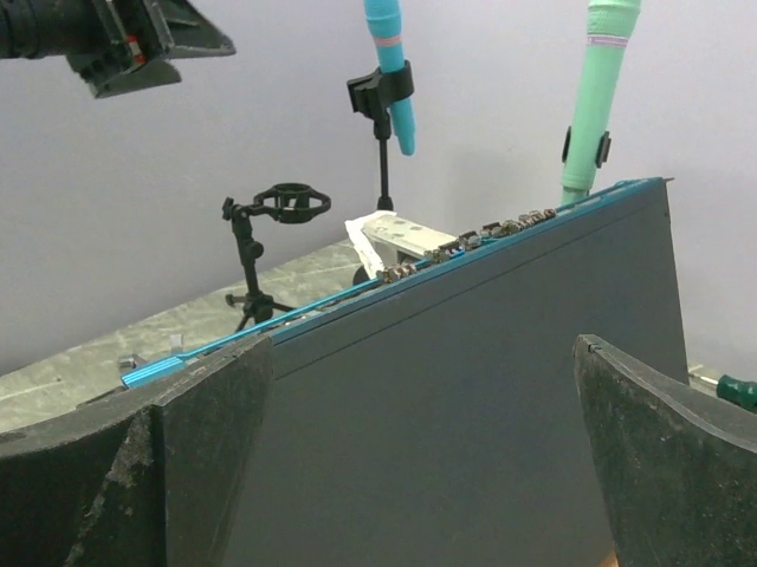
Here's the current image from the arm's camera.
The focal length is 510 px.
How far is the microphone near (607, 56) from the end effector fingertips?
41.3 centimetres.
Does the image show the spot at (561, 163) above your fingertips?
Yes.
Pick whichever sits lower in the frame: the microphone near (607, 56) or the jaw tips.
The jaw tips.
